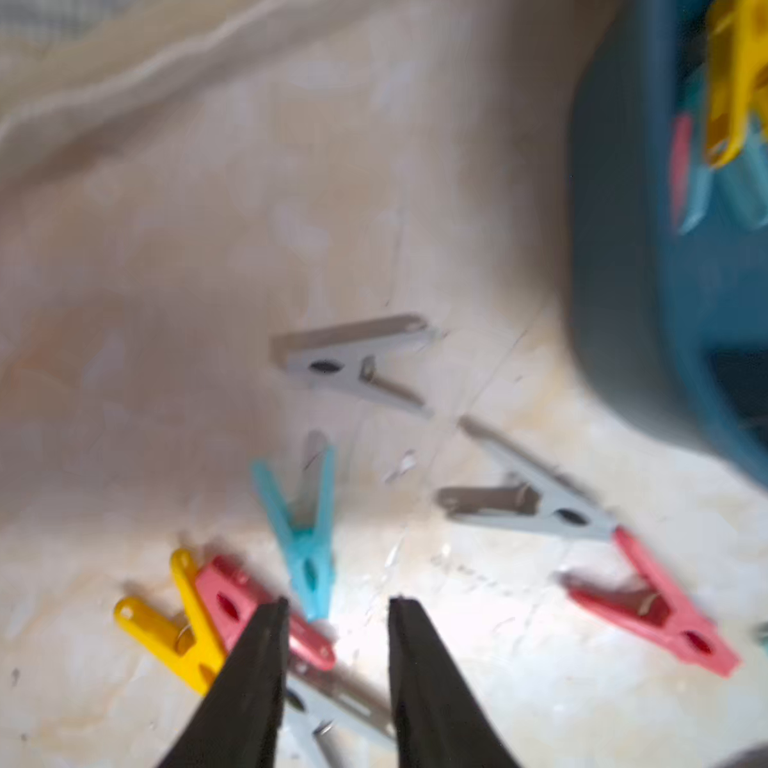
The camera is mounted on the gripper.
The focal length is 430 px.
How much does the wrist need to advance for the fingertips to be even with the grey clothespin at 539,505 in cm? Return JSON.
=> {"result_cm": 5}
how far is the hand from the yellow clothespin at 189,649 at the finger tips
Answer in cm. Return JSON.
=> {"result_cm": 8}
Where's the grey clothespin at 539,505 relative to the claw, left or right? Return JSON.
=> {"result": "right"}
